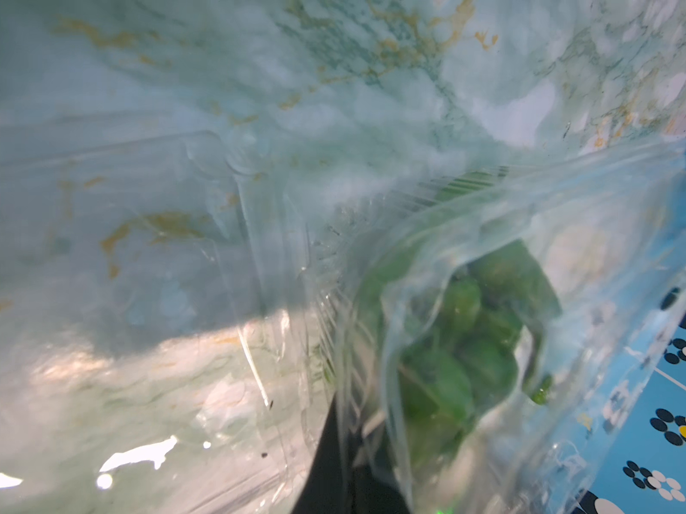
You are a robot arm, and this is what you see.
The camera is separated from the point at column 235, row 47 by 0.07m.
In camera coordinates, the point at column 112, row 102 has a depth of 0.06m.
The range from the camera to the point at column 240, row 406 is 0.11m.
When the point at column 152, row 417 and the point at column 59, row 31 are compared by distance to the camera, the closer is the point at column 59, row 31.
